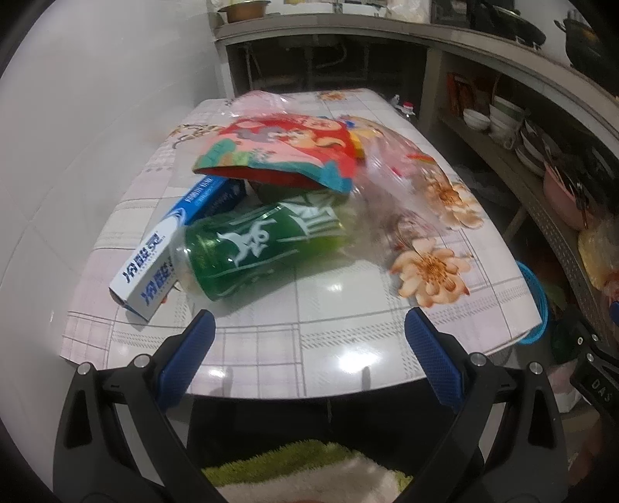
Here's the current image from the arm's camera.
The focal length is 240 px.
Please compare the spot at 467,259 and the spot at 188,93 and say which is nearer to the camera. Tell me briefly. The spot at 467,259 is in front.
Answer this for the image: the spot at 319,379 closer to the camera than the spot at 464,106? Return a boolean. true
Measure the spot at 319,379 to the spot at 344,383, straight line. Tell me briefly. Somewhere around 1.9 cm.
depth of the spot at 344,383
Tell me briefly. Roughly 15.7 cm.
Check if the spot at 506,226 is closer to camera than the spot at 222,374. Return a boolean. false
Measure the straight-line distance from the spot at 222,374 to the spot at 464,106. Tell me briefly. approx 122.5 cm
